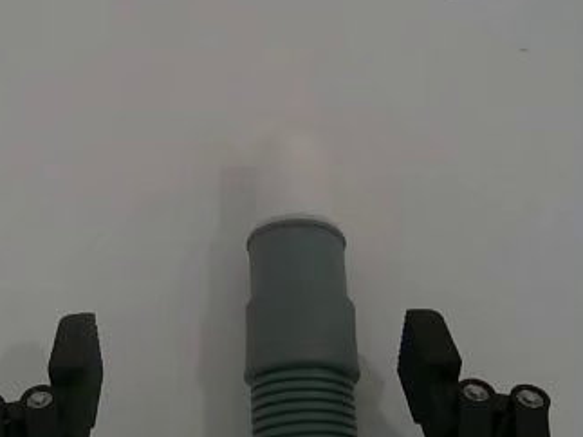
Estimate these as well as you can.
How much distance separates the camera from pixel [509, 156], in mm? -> Around 196 mm.
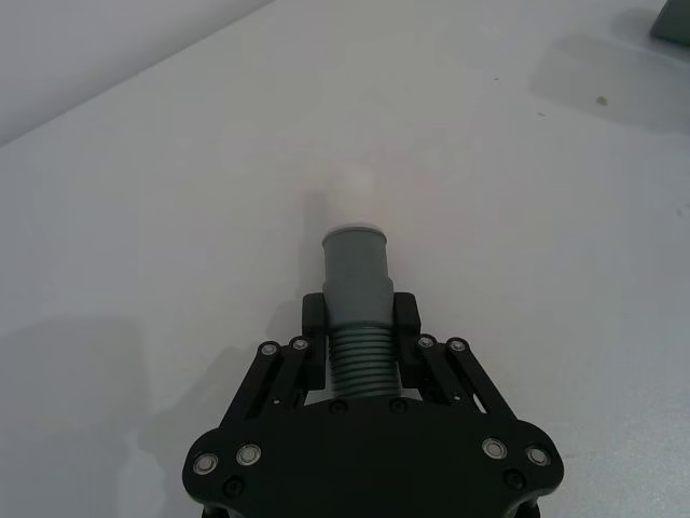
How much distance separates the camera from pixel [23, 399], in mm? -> Around 141 mm.
